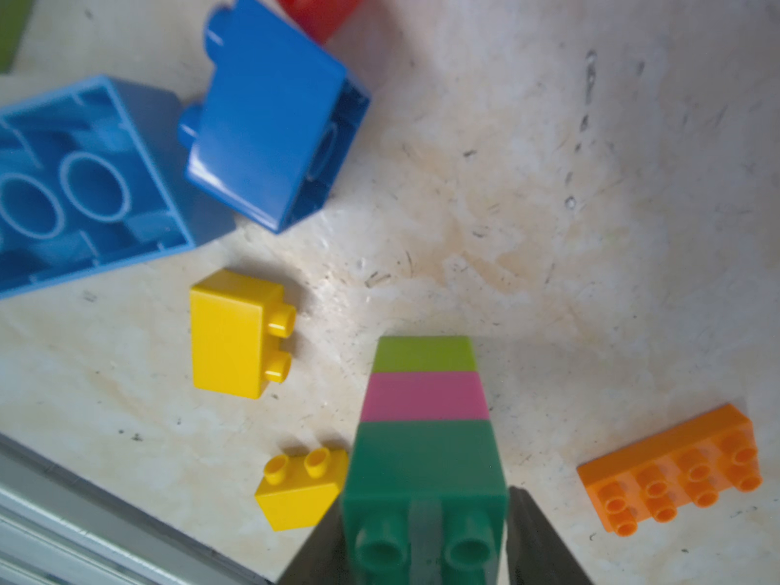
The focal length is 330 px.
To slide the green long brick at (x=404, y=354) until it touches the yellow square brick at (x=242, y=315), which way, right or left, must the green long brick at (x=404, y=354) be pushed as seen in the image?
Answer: Left.
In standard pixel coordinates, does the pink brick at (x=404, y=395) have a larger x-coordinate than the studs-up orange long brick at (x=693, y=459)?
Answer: No.
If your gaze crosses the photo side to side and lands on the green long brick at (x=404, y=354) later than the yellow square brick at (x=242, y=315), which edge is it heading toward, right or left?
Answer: Right.
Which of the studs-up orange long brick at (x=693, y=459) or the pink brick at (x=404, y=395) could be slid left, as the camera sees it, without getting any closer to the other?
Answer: The pink brick.
